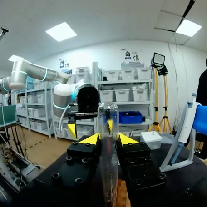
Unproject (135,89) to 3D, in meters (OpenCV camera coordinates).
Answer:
(0.591, -0.255, 1.695)

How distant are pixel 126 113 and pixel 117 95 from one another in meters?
0.485

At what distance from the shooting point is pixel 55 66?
272.0cm

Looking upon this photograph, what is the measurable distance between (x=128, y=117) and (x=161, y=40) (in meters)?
2.346

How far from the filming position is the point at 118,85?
7.131 feet

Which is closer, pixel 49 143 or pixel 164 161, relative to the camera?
pixel 164 161

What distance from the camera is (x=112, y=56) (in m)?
2.304

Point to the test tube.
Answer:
(108, 118)

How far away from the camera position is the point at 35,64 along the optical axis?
9.835 ft

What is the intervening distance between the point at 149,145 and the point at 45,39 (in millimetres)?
3006

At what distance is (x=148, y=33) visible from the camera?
174.3cm

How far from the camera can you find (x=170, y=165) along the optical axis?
0.198 meters

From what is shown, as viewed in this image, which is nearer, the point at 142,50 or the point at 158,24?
the point at 158,24

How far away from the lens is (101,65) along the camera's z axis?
7.797 ft

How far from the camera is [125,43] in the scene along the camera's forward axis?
7.223ft

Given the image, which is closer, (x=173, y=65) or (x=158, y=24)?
(x=158, y=24)

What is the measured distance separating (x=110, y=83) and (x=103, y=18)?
145.0 cm

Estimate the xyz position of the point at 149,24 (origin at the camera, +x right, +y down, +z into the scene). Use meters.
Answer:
(0.979, -1.733, 1.372)
